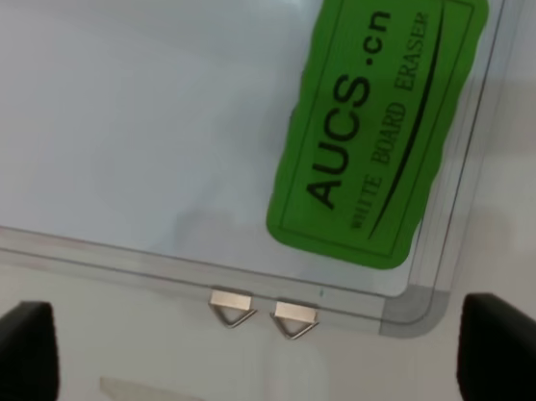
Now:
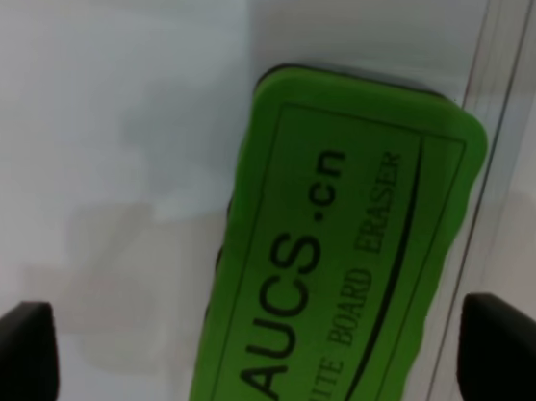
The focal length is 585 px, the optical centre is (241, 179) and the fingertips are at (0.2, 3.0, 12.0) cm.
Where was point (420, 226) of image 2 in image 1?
[441, 69]
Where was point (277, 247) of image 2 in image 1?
[338, 86]
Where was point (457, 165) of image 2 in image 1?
[468, 23]
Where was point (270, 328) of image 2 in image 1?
[330, 150]
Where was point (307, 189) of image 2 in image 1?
[362, 41]
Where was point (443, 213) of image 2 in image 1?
[457, 60]
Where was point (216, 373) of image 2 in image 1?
[289, 186]
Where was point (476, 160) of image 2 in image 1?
[481, 19]
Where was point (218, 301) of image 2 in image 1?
[294, 128]
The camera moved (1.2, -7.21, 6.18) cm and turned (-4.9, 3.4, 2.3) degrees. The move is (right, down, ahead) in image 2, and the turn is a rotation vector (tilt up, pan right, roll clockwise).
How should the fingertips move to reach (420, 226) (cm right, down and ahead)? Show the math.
Match in image 1: (441, 69)
Lens distortion: small
Corrected for the turn = (441, 69) rotated by (4.9, -3.4, -2.3) degrees = (401, 11)
Disparity in y = 11 - 226 = -215 px
Pixels from centre = 11 - 179 = -168 px
Depth = (focal length · move down - pixels from centre · move ahead) / disparity = (585 · (-7.21) - (-168) · 6.18) / (-215) = (-4217.85 - (-1038.24)) / (-215) = -3179.61 / (-215) = 14.8 cm
Right of the camera = (x - centre x) · depth / focal length = (420 - 241) · 14.8 / 585 = 4.5 cm
Down from the camera = (y - centre y) · depth / focal length = (226 - 179) · 14.8 / 585 = 1.2 cm
Offset = (right, down, depth) - fingertips = (4.5, 1.2, 14.8) - (0.2, 3.0, 12.0) = (4.3, -1.8, 2.8) cm
If I closed now, would that point be between the fingertips? no
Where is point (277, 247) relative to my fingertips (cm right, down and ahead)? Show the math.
Match in image 1: (338, 86)
Lens distortion: small
Corrected for the turn = (338, 86) rotated by (4.9, -3.4, -2.3) degrees = (299, 32)
Disparity in y = 32 - 247 = -215 px
Pixels from centre = 32 - 179 = -147 px
Depth = (focal length · move down - pixels from centre · move ahead) / disparity = (585 · (-7.21) - (-147) · 6.18) / (-215) = (-4217.85 - (-908.46)) / (-215) = -3309.39 / (-215) = 15.4 cm
Right of the camera = (x - centre x) · depth / focal length = (277 - 241) · 15.4 / 585 = 0.9 cm
Down from the camera = (y - centre y) · depth / focal length = (247 - 179) · 15.4 / 585 = 1.8 cm
Offset = (right, down, depth) - fingertips = (0.9, 1.8, 15.4) - (0.2, 3.0, 12.0) = (0.7, -1.2, 3.4) cm
If I closed now, would that point be between the fingertips? no
